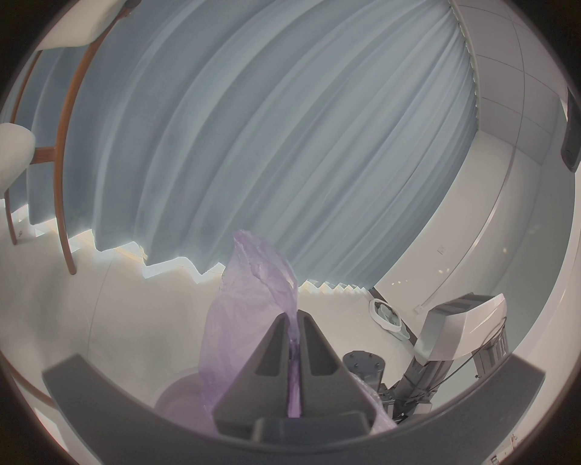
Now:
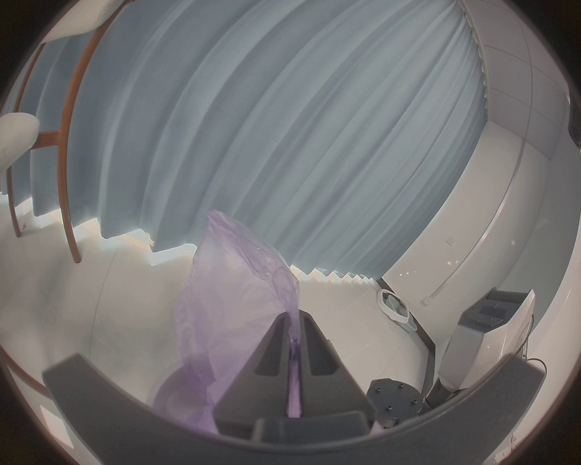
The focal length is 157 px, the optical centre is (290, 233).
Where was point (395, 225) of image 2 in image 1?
[385, 236]
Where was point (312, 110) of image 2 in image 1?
[303, 127]
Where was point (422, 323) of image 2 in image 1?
[415, 331]
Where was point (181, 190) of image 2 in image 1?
[175, 206]
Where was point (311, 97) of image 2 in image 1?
[302, 116]
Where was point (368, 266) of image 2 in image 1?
[360, 276]
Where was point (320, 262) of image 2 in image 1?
[311, 274]
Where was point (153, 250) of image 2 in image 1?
[147, 263]
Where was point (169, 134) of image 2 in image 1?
[163, 152]
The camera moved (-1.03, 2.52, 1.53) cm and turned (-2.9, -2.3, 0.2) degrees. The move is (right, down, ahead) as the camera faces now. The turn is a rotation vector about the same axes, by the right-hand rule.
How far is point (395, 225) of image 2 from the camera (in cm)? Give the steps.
Match in image 1: (385, 236)
Lens distortion: too large to triangulate
Estimated depth ≈ 101.2 cm
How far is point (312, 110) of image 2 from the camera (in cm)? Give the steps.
Match in image 1: (303, 127)
Lens distortion: too large to triangulate
Estimated depth ≈ 42.6 cm
